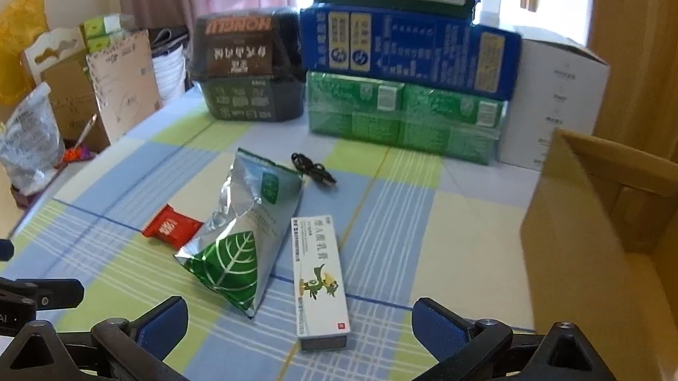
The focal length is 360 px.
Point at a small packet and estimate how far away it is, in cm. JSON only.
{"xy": [172, 227], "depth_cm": 33.9}
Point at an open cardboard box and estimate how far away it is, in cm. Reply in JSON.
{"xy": [603, 220], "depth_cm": 15.9}
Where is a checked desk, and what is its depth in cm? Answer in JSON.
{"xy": [395, 220], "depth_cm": 36.2}
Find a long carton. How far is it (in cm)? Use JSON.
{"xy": [321, 274], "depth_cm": 27.9}
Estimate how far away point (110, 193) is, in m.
0.43
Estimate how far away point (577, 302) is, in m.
0.18
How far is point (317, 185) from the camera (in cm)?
41.4
